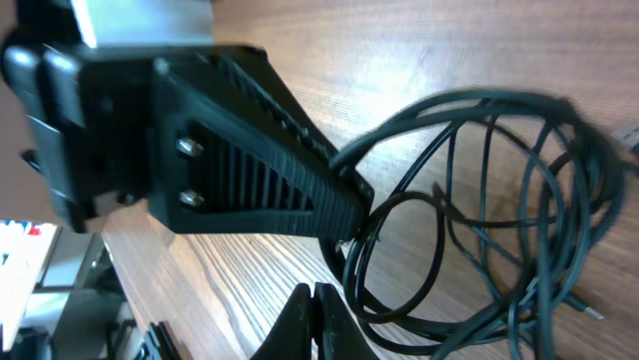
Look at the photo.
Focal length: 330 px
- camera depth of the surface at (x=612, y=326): 172 mm.
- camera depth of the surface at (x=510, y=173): 220 mm.
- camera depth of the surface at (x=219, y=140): 110 mm.
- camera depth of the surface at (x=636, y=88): 187 mm.
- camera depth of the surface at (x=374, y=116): 307 mm.
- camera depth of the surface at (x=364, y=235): 105 mm.
